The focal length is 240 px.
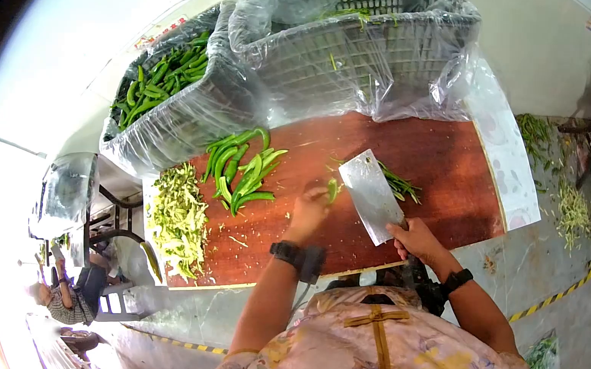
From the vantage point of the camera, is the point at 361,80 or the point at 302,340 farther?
the point at 361,80

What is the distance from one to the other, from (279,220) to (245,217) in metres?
0.093

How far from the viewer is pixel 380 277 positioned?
1069 mm

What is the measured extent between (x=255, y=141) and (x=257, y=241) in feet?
0.887

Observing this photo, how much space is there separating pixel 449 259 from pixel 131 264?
2.175 metres

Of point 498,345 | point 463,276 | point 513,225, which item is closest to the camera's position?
point 498,345

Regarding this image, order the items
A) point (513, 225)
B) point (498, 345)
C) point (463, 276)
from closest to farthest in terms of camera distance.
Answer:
point (498, 345), point (463, 276), point (513, 225)

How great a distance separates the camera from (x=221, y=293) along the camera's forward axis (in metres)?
1.309

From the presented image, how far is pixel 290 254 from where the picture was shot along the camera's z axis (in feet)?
1.322

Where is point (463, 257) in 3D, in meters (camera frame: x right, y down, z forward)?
(0.884, 0.368, 0.961)

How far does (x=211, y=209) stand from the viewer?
2.053 ft

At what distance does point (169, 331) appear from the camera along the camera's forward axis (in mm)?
1304

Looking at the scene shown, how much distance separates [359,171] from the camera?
45.0 cm

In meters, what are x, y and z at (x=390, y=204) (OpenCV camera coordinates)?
(0.179, 0.036, 0.417)

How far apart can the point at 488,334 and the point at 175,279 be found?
0.777 m

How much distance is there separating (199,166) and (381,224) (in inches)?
21.05

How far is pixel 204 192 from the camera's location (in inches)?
25.66

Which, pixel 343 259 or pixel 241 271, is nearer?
pixel 343 259

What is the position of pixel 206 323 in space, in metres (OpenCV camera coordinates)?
(-0.638, 0.907, 1.301)

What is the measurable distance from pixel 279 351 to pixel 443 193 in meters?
0.466

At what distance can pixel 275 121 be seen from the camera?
24.91 inches

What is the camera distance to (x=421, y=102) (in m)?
0.492

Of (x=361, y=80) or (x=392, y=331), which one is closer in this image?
(x=392, y=331)
